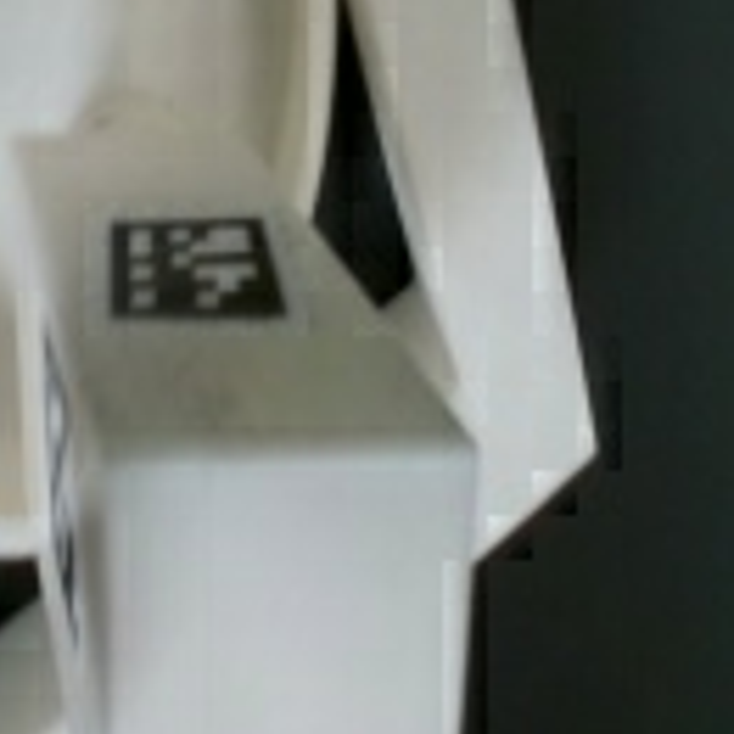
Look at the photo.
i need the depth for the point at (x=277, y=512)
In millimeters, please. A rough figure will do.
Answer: 81 mm
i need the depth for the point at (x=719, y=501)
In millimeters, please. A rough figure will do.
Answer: 211 mm
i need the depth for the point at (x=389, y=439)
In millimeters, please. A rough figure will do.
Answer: 82 mm
